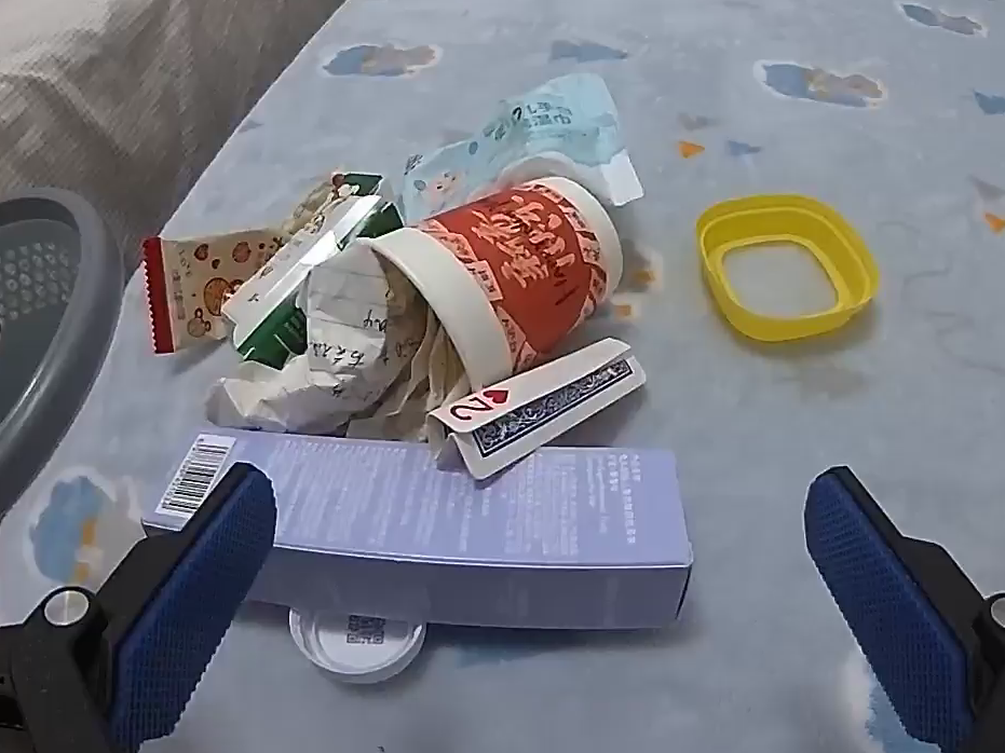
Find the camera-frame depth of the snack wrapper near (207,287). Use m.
Somewhere near 0.254 metres.
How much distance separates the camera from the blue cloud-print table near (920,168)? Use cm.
About 31.7 centimetres.
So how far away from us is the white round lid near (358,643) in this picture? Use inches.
6.6 inches or so.
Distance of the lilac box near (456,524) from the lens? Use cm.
Depth: 16.0 centimetres.
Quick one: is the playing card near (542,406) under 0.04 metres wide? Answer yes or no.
yes
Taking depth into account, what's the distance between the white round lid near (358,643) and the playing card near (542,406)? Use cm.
Close to 9.0 centimetres.
